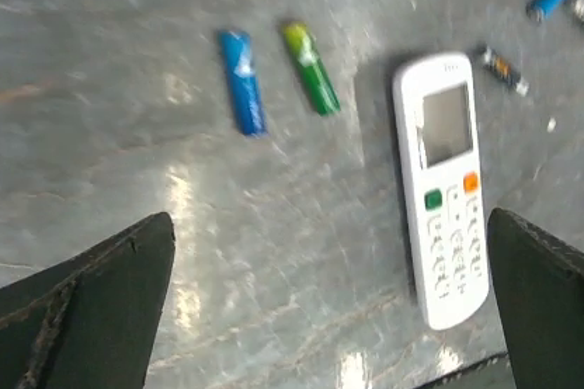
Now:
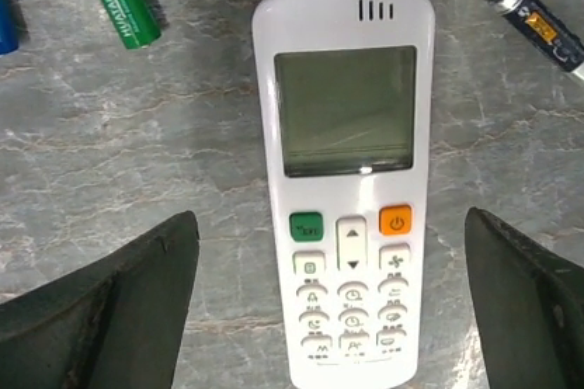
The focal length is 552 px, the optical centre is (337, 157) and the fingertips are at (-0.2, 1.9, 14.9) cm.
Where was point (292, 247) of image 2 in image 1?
[427, 217]
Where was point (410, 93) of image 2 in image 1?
[467, 109]
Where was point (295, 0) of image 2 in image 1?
[418, 68]
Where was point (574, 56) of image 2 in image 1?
[515, 80]
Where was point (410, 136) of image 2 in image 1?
[469, 133]
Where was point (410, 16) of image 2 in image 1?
[463, 67]
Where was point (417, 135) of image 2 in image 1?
[472, 131]
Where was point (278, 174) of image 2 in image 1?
[417, 170]
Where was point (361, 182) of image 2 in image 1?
[455, 164]
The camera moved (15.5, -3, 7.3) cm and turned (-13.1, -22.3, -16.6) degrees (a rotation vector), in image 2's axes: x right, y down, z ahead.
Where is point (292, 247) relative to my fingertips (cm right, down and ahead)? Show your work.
In image 1: (427, 217)
Lens distortion: small
Corrected for the turn = (427, 217) rotated by (13.1, 22.3, 16.6) degrees = (666, 151)
Parallax in x = 666 - 292 = 374 px
Pixels from centre = 666 - 337 = 329 px
Depth = (focal length * move right - pixels from centre * move ahead) / parallax = (552 * 15.5 - 329 * 7.3) / 374 = (8556 - 2401.7) / 374 = 6154.3 / 374 = 16.5 cm
Right of the camera = (x - centre x) * depth / focal length = (292 - 337) * 16.5 / 552 = -1.3 cm
Down from the camera = (y - centre y) * depth / focal length = (247 - 157) * 16.5 / 552 = 2.7 cm
Offset = (right, down, depth) - fingertips = (-1.3, 2.7, 16.5) - (-0.2, 1.9, 14.9) = (-1.1, 0.8, 1.6) cm
Between the fingers? maybe
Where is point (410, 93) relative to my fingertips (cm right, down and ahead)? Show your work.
In image 1: (467, 109)
Lens distortion: small
Corrected for the turn = (467, 109) rotated by (13.1, 22.3, 16.6) degrees = (775, 40)
Parallax in x = 775 - 410 = 365 px
Pixels from centre = 775 - 337 = 438 px
Depth = (focal length * move right - pixels from centre * move ahead) / parallax = (552 * 15.5 - 438 * 7.3) / 365 = (8556 - 3197.4) / 365 = 5358.6 / 365 = 14.7 cm
Right of the camera = (x - centre x) * depth / focal length = (410 - 337) * 14.7 / 552 = 1.9 cm
Down from the camera = (y - centre y) * depth / focal length = (93 - 157) * 14.7 / 552 = -1.7 cm
Offset = (right, down, depth) - fingertips = (1.9, -1.7, 14.7) - (-0.2, 1.9, 14.9) = (2.1, -3.6, -0.2) cm
Between the fingers? no
